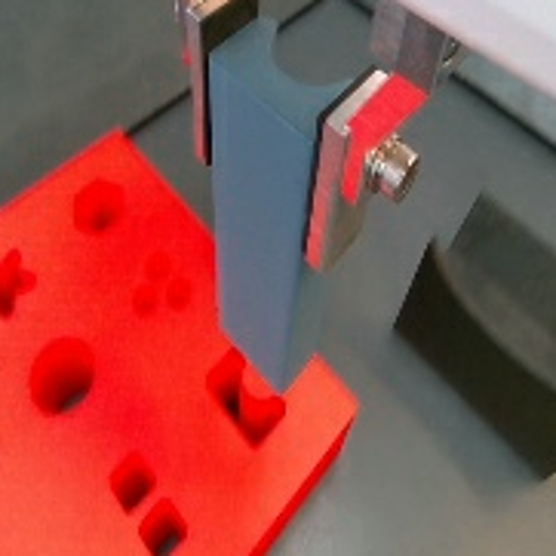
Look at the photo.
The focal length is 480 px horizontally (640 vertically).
how far away is the spot at pixel (139, 308) from the camera in this shot
Options: 16.3 cm | 29.4 cm
Answer:
29.4 cm
Who is nearer to the camera, the spot at pixel (284, 388) or the spot at pixel (238, 536)?
Options: the spot at pixel (238, 536) | the spot at pixel (284, 388)
Answer:
the spot at pixel (284, 388)
How far into the scene is the spot at pixel (308, 437), counting from the camera?
Options: 3.6 cm | 13.4 cm | 7.0 cm | 25.9 cm
Answer:
25.9 cm
Distance of the spot at pixel (188, 10) from the lens?
Options: 12.5 cm | 19.1 cm | 29.2 cm | 44.8 cm
Answer:
12.5 cm
